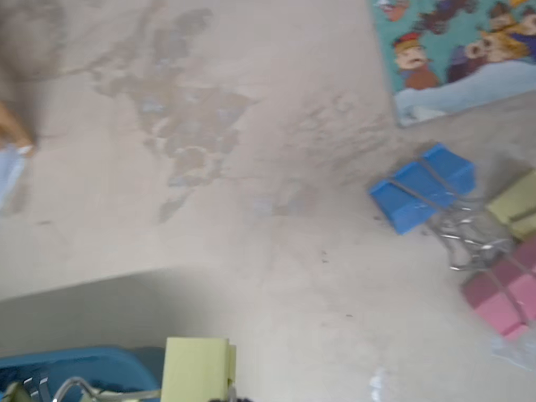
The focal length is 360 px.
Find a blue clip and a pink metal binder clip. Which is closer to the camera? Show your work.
Blue clip: at (404, 208), depth ≈ 21.4 cm
Pink metal binder clip: at (535, 278), depth ≈ 18.1 cm
Compare the depths: 18.1 < 21.4
Closer to the camera: pink metal binder clip
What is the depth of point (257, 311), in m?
0.26
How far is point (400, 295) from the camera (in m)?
0.23
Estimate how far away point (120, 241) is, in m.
0.31
